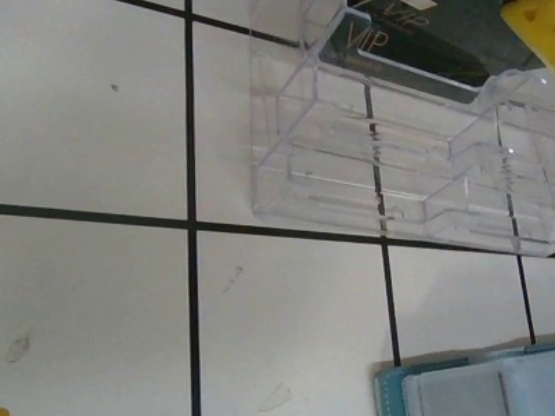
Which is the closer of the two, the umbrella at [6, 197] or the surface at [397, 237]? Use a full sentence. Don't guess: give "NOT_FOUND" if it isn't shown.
NOT_FOUND
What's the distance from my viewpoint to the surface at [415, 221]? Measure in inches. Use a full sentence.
Seen from the camera, the surface at [415, 221] lies at a depth of 11.2 inches.
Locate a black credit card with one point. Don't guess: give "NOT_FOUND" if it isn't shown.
[433, 35]
